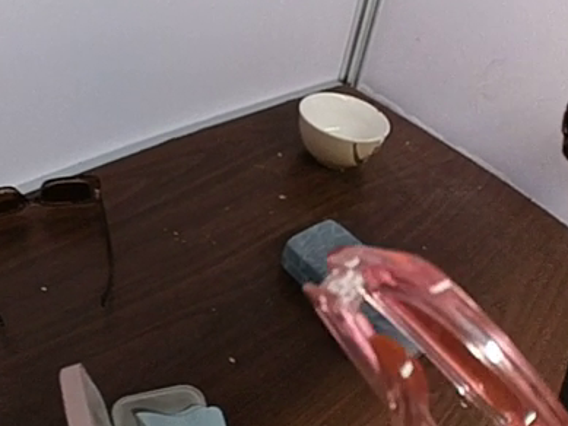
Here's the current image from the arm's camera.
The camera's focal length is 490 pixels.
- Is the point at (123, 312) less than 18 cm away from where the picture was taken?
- no
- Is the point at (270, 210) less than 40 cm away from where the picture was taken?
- no
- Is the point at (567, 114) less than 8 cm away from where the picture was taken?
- no
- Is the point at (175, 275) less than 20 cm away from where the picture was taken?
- no
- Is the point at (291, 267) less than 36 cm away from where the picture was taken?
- no
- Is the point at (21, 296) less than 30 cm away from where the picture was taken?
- no
